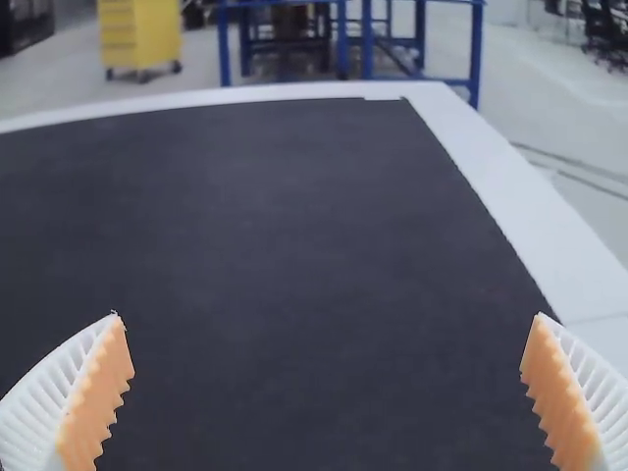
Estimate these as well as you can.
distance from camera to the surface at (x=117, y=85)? ~350.5 centimetres.
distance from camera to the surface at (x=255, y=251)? ~51.1 centimetres.
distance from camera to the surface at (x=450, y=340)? ~39.8 centimetres.
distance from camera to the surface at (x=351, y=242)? ~52.3 centimetres.
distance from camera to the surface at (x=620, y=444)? ~8.4 centimetres.
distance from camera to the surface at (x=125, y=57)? ~337.3 centimetres.
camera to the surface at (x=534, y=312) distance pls ~42.1 centimetres.
